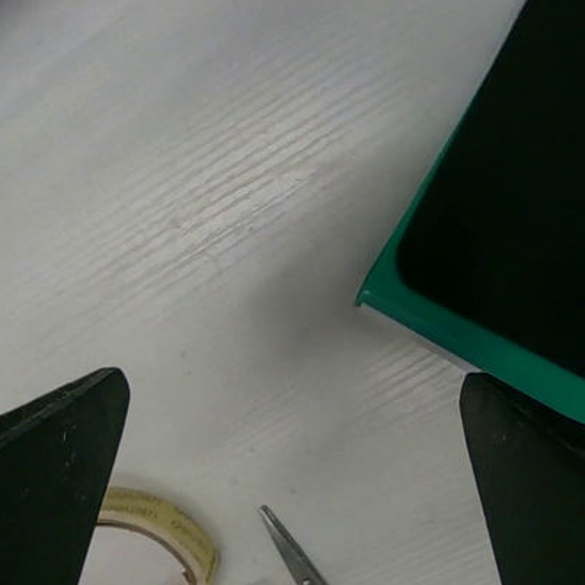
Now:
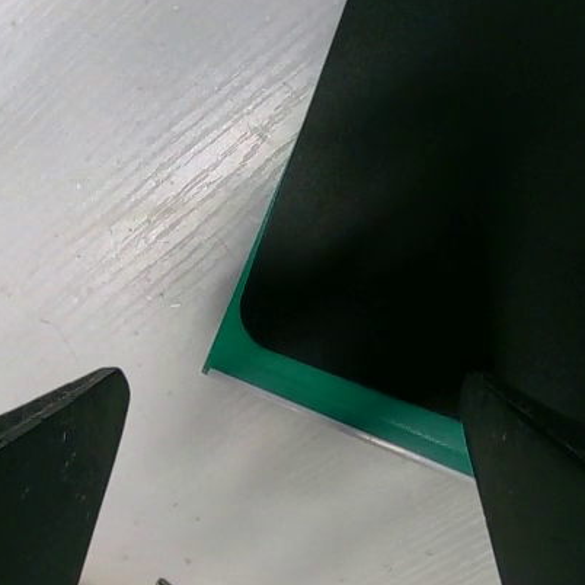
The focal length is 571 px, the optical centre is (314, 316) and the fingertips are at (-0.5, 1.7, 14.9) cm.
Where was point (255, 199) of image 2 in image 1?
[413, 164]
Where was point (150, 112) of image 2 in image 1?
[334, 80]
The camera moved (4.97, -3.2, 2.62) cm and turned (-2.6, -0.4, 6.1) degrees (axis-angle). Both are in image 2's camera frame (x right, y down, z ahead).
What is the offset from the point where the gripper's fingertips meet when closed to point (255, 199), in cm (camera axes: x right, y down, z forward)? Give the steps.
Match in image 1: (413, 164)
Lens distortion: small
With the camera's turn undone = (413, 164) rotated by (2.6, 0.4, -6.1) degrees = (400, 126)
Disparity in x = 400 - 255 = 145 px
Pixels from centre = 400 - 314 = 86 px
Depth = (focal length * move right - pixels from centre * move ahead) / disparity = (571 * 4.97 - 86 * 2.62) / 145 = (2837.87 - 225.32) / 145 = 2612.55 / 145 = 18.0 cm
Right of the camera = (x - centre x) * depth / focal length = (255 - 314) * 18.0 / 571 = -1.9 cm
Down from the camera = (y - centre y) * depth / focal length = (199 - 316) * 18.0 / 571 = -3.7 cm
Offset = (right, down, depth) - fingertips = (-1.9, -3.7, 18.0) - (-0.5, 1.7, 14.9) = (-1.4, -5.4, 3.1) cm
Would the fingertips close on that exact spot? no
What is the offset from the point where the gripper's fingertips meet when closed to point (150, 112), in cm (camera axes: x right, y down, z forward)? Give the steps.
Match in image 1: (334, 80)
Lens distortion: small
With the camera's turn undone = (334, 80) rotated by (2.6, 0.4, -6.1) degrees = (311, 48)
Disparity in x = 311 - 150 = 161 px
Pixels from centre = 311 - 314 = -3 px
Depth = (focal length * move right - pixels from centre * move ahead) / disparity = (571 * 4.97 - (-3) * 2.62) / 161 = (2837.87 - (-7.86)) / 161 = 2845.73 / 161 = 17.7 cm
Right of the camera = (x - centre x) * depth / focal length = (150 - 314) * 17.7 / 571 = -5.1 cm
Down from the camera = (y - centre y) * depth / focal length = (112 - 316) * 17.7 / 571 = -6.3 cm
Offset = (right, down, depth) - fingertips = (-5.1, -6.3, 17.7) - (-0.5, 1.7, 14.9) = (-4.6, -8.0, 2.8) cm
Would the fingertips close on that exact spot? no
